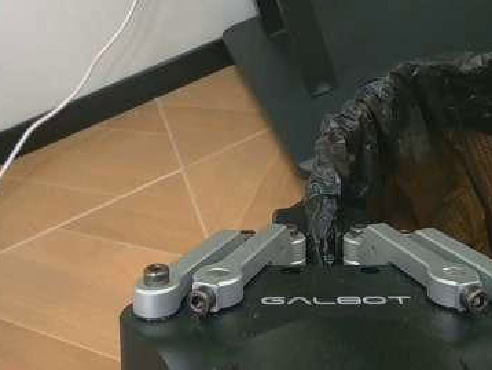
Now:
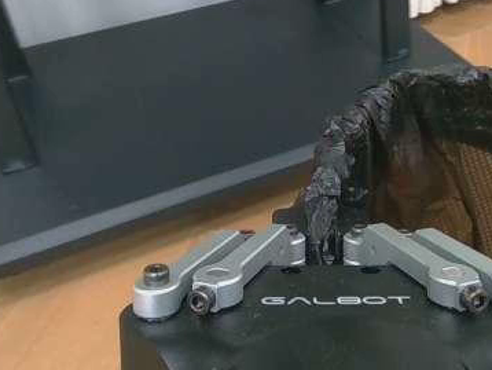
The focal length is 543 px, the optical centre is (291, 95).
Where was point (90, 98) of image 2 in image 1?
[351, 35]
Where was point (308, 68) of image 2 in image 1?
out of view
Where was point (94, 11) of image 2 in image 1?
out of view
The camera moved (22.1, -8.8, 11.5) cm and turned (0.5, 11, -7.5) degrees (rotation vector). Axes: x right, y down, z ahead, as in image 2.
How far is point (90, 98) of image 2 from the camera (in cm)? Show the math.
Same point in image 1: (351, 35)
Lens distortion: small
With the camera's turn undone = (351, 35) rotated by (-0.5, -11, 7.5) degrees = (254, 42)
Disparity in x = 254 - 90 = 164 px
Pixels from centre = 254 - 291 = -37 px
Depth = (focal length × move right - pixels from centre × move ahead) / disparity = (543 × 22.1 - (-37) × 11.5) / 164 = (12000.3 - (-425.5)) / 164 = 12425.8 / 164 = 75.8 cm
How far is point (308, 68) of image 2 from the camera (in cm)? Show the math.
Same point in image 1: out of view, so can't triangulate
Depth ≈ 79.0 cm
